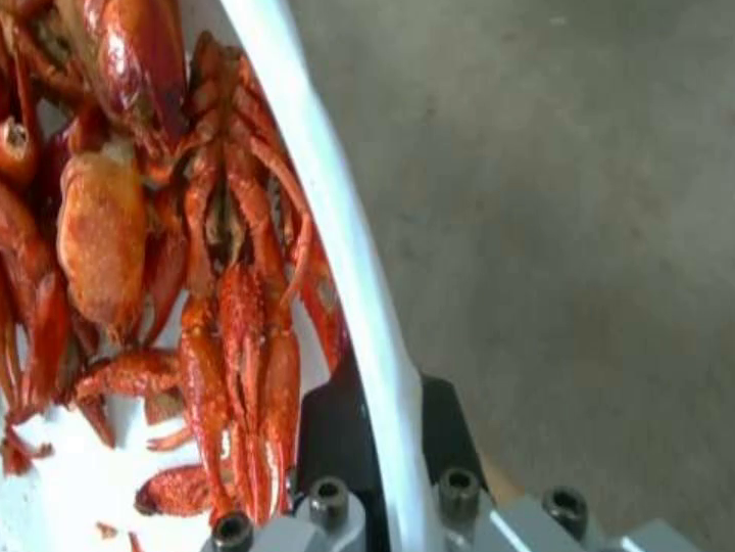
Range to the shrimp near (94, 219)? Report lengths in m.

0.131 meters

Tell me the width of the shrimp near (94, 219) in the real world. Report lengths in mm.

22 millimeters

